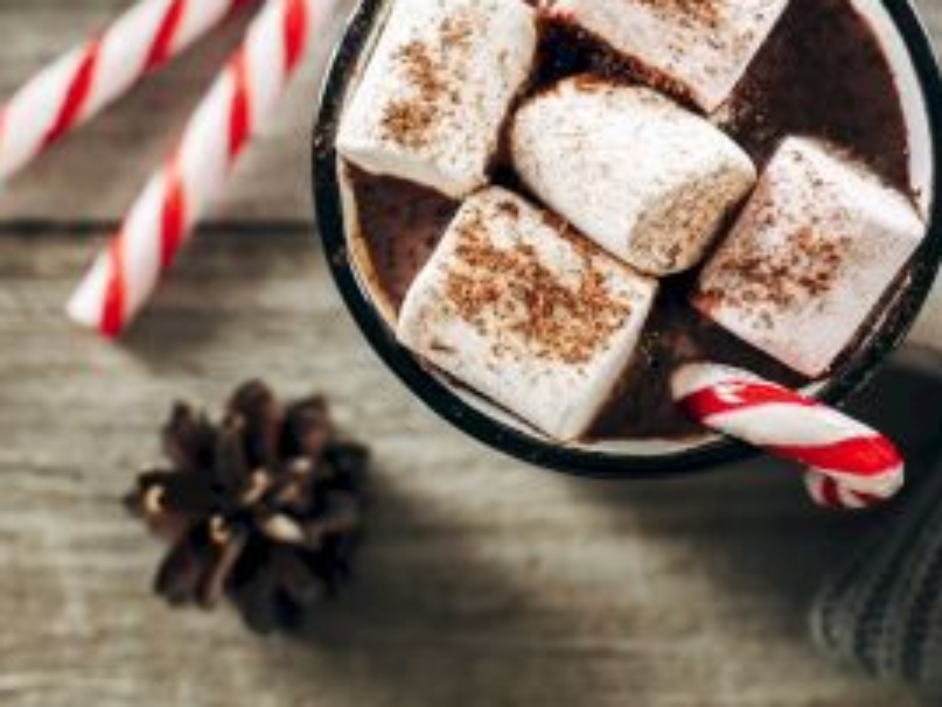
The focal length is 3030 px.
### camera to the marshmallow at column 527, row 313 distance pls
Round it. Tell me briefly.
The depth is 16 inches.

### camera to pixel column 828, row 348 distance pls
Round it. Tell me briefly.
The depth is 16 inches.

### camera to the white mug distance pls
Round it. Tell me briefly.
The depth is 16 inches.

